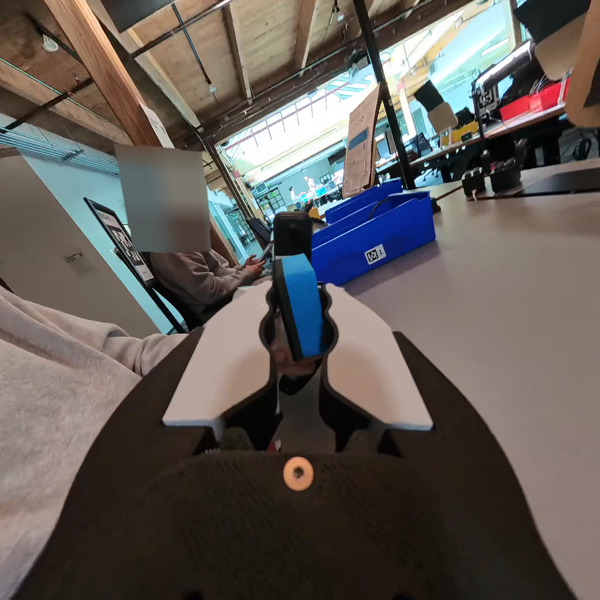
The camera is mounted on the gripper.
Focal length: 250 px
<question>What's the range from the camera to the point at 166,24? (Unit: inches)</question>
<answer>120.7 inches</answer>
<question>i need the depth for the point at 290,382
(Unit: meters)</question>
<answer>0.275 meters</answer>
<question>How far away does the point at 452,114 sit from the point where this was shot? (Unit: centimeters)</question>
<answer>222.1 centimeters</answer>
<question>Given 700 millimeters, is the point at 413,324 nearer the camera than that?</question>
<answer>yes</answer>
